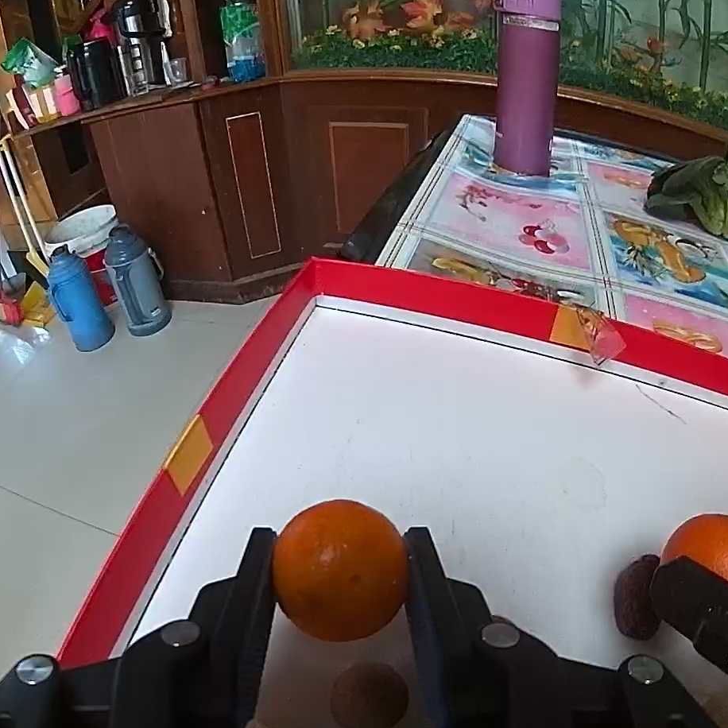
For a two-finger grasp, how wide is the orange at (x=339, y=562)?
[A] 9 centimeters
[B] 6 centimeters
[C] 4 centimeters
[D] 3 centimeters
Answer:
D
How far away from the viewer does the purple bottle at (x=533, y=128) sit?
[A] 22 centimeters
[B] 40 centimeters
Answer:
B
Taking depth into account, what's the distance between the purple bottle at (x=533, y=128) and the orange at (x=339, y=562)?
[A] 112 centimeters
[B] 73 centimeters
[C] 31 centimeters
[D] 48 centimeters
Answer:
D
